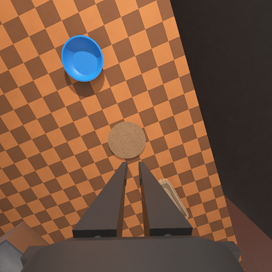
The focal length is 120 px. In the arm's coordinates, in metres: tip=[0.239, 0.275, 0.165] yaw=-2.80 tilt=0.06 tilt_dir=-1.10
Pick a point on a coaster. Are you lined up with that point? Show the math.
Coaster: pixel (126, 140)
Spot straight below the gripper: (133, 142)
Offset right in the image: about -0.016 m
Offset up in the image: about 0.007 m
Image right, in the arm's axes = (cos(yaw), sin(yaw)) = (cos(-2.80), sin(-2.80)) = (-0.942, -0.335)
Image up, in the arm's axes = (-sin(yaw), cos(yaw)) = (0.335, -0.942)
Move = offset right * image right + offset up * image up = -0.016 * (-0.942, -0.335) + 0.007 * (0.335, -0.942) = (0.017, -0.001) m
Goal = tip + move = (0.239, 0.275) + (0.017, -0.001) = (0.256, 0.274) m
Distance to move = sqrt(0.017^2 + (-0.001)^2) = 0.017 m
Lined up (within 0.02 m)? 0.017 < 0.02, so yes
